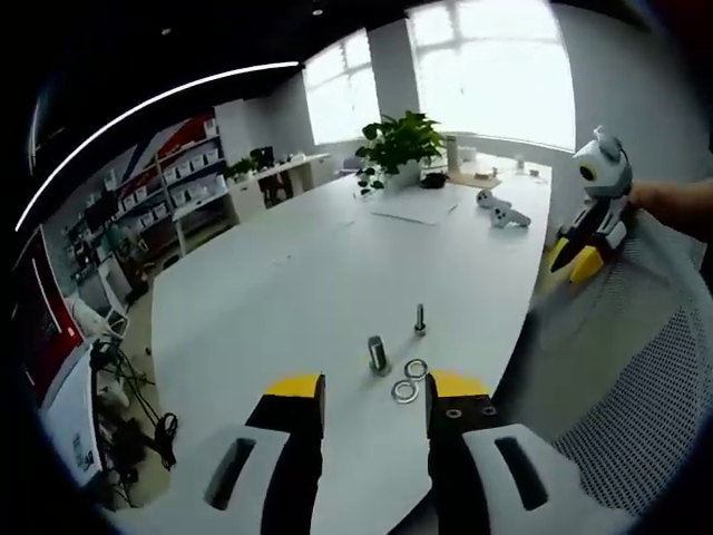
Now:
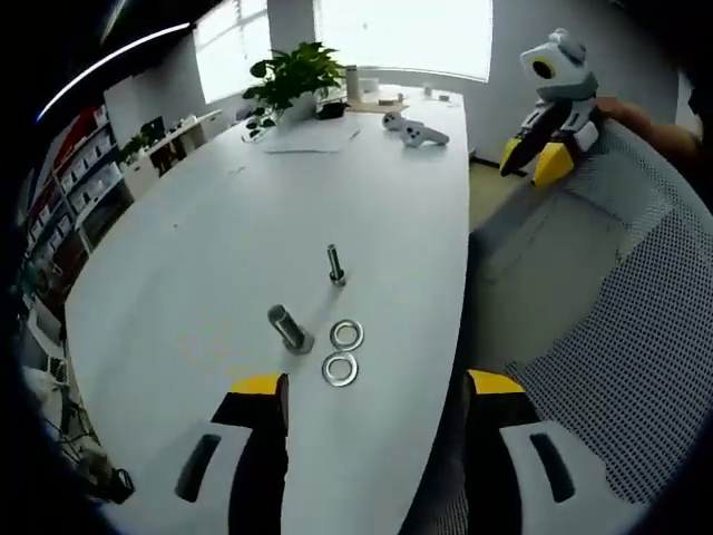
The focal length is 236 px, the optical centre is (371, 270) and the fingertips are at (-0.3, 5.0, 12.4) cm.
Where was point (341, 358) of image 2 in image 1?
[408, 384]
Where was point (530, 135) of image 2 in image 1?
[576, 235]
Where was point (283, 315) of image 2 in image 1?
[378, 343]
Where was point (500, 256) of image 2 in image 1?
[547, 334]
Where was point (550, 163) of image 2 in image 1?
[585, 264]
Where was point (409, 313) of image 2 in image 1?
[466, 364]
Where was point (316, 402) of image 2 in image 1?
[381, 412]
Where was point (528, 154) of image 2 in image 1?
[572, 253]
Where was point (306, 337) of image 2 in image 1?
[388, 364]
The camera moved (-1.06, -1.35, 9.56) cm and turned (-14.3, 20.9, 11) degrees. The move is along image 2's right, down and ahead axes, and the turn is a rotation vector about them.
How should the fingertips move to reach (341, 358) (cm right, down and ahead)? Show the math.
In image 1: (408, 384)
Lens distortion: too large to triangulate
Depth ≈ 22.7 cm
Right of the camera ≈ -3.0 cm
Down from the camera ≈ 8.9 cm
Offset = (right, down, depth) - fingertips = (-3.0, 8.9, 22.7) - (-0.3, 5.0, 12.4) = (-2.7, 3.9, 10.3) cm
Between the fingers? no
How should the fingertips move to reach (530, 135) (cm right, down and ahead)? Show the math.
In image 1: (576, 235)
Lens distortion: too large to triangulate
Depth ≈ 17.9 cm
Right of the camera ≈ 17.2 cm
Down from the camera ≈ -14.5 cm
Offset = (right, down, depth) - fingertips = (17.2, -14.5, 17.9) - (-0.3, 5.0, 12.4) = (17.5, -19.5, 5.5) cm
Between the fingers? no
